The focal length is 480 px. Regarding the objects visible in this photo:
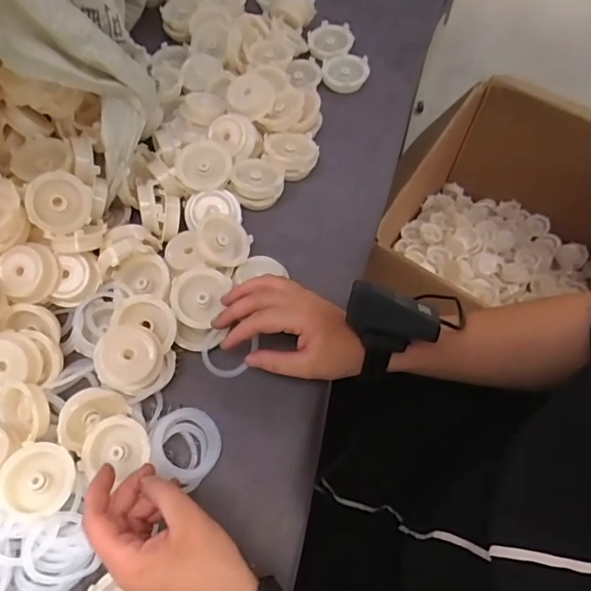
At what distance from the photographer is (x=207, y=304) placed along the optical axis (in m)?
0.421

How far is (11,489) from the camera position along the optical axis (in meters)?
0.331

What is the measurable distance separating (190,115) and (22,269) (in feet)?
0.774

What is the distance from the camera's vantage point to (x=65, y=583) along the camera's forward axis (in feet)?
1.083

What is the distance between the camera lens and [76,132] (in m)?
0.458

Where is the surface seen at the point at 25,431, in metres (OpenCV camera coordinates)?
(-0.219, 0.110, 0.372)

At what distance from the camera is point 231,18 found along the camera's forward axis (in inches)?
23.03

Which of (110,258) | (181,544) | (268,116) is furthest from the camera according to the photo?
(268,116)

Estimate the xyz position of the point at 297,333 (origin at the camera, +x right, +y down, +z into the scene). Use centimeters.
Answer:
(0.1, 3.0, 37.1)

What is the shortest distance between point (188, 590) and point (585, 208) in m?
1.208

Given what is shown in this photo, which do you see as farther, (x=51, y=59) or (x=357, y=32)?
(x=357, y=32)

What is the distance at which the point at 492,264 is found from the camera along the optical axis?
1098mm

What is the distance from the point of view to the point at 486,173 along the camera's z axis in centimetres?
114.9

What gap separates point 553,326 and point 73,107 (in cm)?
45.9

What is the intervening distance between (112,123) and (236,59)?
197 millimetres

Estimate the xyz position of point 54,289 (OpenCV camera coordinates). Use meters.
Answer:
(-0.211, -0.005, 0.406)

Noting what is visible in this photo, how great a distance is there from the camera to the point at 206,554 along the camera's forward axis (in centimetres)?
28.7

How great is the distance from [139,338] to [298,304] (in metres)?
0.134

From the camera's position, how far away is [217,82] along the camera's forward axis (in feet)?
1.783

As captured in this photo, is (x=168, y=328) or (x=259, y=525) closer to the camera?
(x=259, y=525)

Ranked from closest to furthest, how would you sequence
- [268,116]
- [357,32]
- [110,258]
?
[110,258], [268,116], [357,32]

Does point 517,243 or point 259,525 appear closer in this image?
point 259,525
